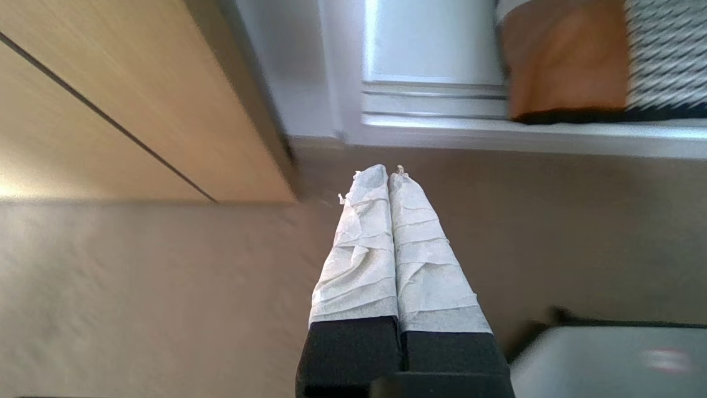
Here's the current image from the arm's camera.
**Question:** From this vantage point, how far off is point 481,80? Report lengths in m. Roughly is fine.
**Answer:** 0.79 m.

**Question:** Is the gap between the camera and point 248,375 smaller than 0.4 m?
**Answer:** No.

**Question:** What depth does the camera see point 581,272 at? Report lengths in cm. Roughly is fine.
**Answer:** 72 cm.

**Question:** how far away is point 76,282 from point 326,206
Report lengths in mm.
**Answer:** 488 mm.

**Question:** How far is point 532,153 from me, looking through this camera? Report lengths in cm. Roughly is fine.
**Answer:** 80 cm.

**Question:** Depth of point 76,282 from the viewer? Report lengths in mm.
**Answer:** 738 mm.

